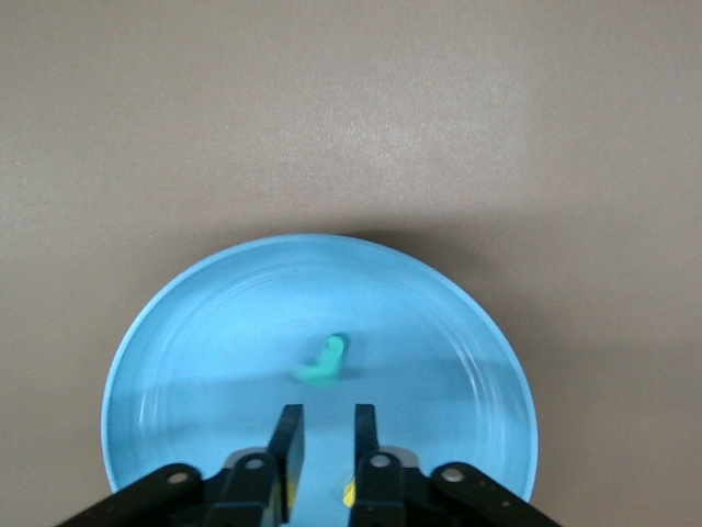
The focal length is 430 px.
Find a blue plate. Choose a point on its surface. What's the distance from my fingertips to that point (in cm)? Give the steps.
Where the fingertips would meet: pixel (327, 429), depth ≈ 16.4 cm
Blue plate: pixel (201, 381), depth ≈ 20.1 cm
Forward = object depth - fingertip depth = 20.1 - 16.4 = 3.7 cm
Right of the fingertips ≈ -6.2 cm
Down from the fingertips ≈ -0.9 cm
Distance = sqrt(forward^2 + right^2 + down^2) = sqrt(3.7^2 + (-6.2)^2 + (-0.9)^2) = 7.3 cm
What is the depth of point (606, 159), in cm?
18.5
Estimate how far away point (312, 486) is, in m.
0.209
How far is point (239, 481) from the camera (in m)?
0.108
